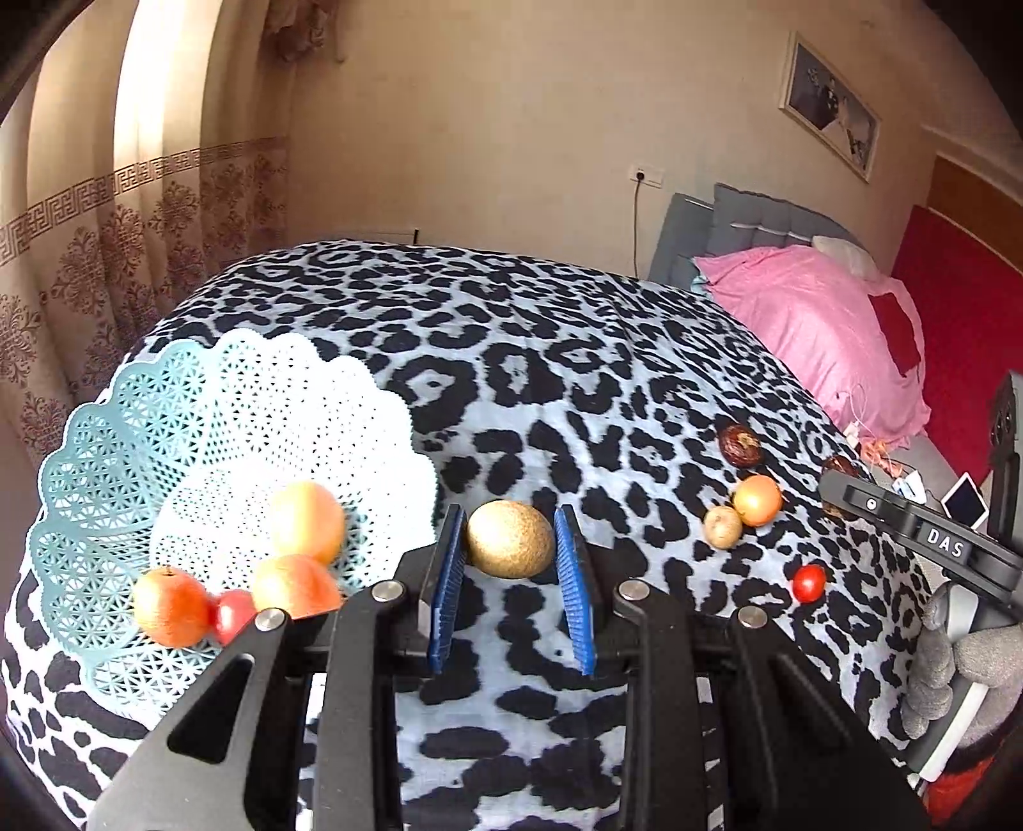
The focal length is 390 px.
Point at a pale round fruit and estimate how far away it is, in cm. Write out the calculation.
Pixel: (509, 537)
Edges: (510, 501), (510, 578)
Size in the image = 578 − 501 = 77 px
Physical size ≈ 2.3 cm
Distance from the camera = focal length × physical size ÷ size in the image = 390 × 2.3 ÷ 77 = 11.6 cm
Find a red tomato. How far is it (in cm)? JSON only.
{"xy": [232, 613], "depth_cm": 12.0}
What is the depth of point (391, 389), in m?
0.28
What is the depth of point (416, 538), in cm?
15.5
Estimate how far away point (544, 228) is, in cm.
157.5
